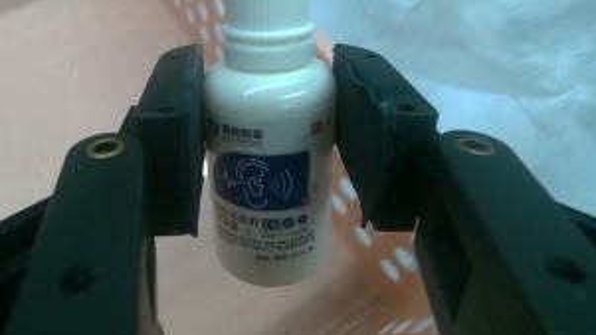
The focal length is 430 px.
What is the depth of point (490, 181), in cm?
6.5
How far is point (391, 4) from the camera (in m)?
0.26
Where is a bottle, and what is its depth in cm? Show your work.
Pixel: (264, 117)
Opposite edges: (206, 98), (335, 98)
Apparent span = 335 - 206 = 129 px
Actual span ≈ 2.9 cm
Depth = focal length × actual span / apparent span = 430 × 2.9 / 129 = 9.7 cm
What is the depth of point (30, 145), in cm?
20.6
